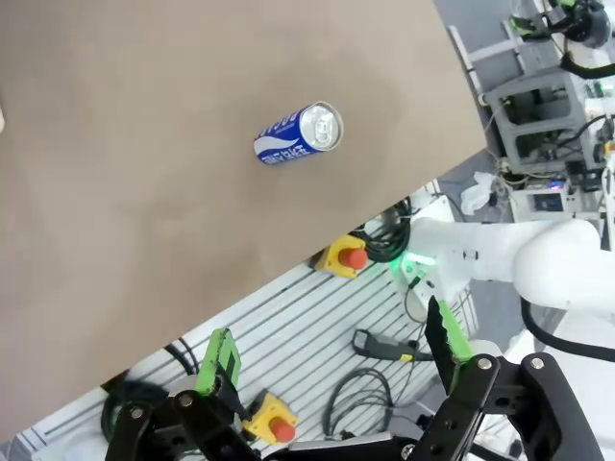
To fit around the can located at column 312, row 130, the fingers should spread 5 centimetres.
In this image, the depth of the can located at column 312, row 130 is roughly 34 centimetres.
